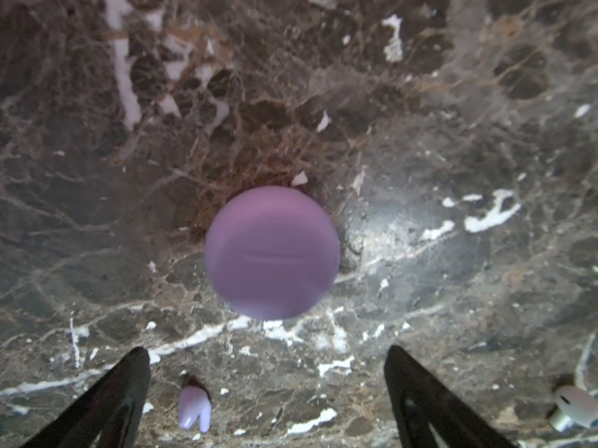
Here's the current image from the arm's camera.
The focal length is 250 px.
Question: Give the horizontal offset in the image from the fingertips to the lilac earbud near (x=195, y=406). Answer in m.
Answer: Left 0.035 metres

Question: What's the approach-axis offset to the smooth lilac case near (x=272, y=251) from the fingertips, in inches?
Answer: 0.3 inches

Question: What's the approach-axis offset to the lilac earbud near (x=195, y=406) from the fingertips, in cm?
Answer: 1.0 centimetres

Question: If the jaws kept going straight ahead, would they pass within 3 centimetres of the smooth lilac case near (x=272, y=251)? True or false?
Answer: False

